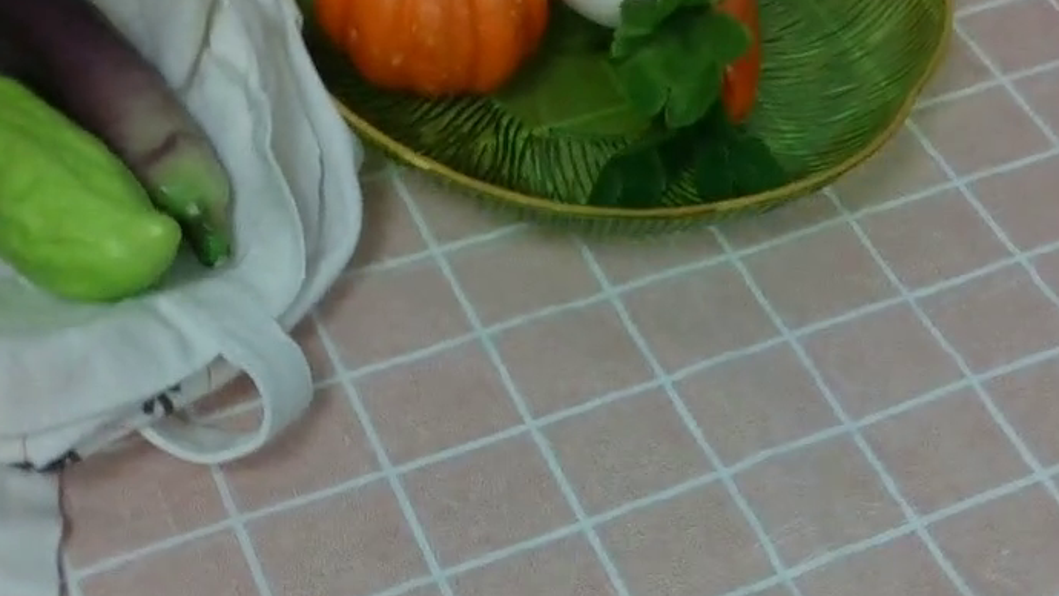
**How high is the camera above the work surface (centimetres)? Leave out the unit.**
35.1

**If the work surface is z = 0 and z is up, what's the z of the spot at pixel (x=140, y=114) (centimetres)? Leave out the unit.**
4.2

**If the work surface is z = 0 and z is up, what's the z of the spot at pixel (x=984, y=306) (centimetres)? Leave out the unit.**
0.0

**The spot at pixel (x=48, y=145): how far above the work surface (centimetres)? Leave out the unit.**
5.7

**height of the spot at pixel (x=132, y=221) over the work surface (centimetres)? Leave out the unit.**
5.7

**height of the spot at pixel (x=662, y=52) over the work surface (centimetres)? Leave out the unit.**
4.6

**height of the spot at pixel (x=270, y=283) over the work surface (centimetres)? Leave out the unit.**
2.1

